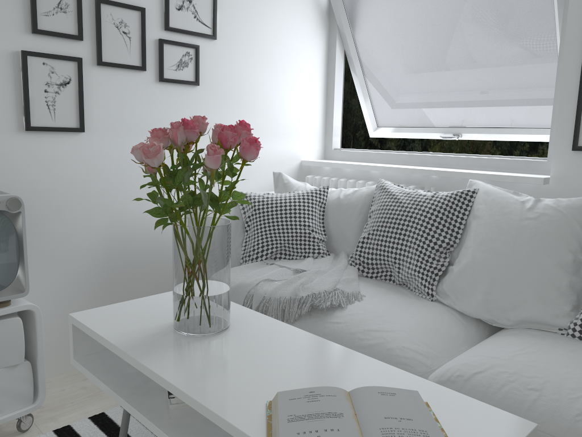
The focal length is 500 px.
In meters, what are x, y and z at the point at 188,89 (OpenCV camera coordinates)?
(-0.51, -0.64, 2.50)

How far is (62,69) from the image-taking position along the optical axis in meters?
2.06

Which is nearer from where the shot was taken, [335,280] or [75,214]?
[335,280]

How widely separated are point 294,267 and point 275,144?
3.25 ft

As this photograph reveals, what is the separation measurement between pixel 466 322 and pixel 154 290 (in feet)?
4.87

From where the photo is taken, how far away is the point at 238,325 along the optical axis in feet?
4.85

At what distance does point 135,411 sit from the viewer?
126 centimetres

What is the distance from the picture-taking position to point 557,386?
1.31 metres

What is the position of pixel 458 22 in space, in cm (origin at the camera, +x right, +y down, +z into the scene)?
(87, -102, 263)

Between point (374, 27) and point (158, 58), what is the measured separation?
1323mm

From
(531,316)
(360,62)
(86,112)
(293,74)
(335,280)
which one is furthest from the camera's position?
(360,62)

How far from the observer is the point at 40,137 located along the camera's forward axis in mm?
2043

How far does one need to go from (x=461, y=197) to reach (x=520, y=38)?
3.22 feet

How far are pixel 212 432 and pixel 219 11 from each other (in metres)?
2.08

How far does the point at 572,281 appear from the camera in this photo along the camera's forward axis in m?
1.66

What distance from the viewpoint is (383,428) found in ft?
2.96

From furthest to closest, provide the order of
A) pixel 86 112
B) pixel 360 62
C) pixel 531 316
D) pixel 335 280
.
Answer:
pixel 360 62, pixel 86 112, pixel 335 280, pixel 531 316

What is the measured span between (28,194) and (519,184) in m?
2.11

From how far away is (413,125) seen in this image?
3.21 metres

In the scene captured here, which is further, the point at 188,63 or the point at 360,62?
the point at 360,62

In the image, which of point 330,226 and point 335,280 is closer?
point 335,280

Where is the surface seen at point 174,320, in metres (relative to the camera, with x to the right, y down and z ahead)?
(-0.33, 0.29, 1.41)

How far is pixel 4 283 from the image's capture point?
1.68 m
